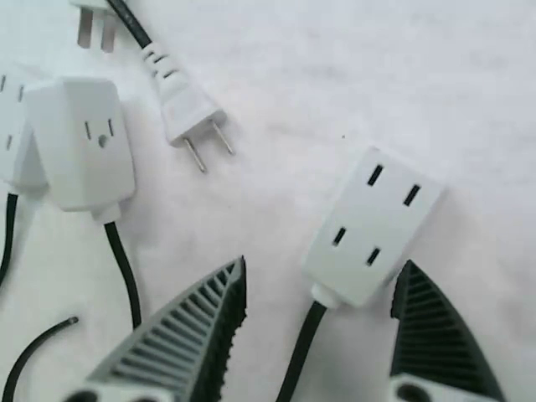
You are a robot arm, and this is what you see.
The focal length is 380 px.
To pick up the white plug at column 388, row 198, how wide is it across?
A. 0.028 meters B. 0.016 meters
A
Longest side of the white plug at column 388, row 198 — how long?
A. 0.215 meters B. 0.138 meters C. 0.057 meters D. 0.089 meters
C
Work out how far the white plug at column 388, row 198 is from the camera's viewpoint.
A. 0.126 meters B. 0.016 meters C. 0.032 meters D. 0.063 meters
A
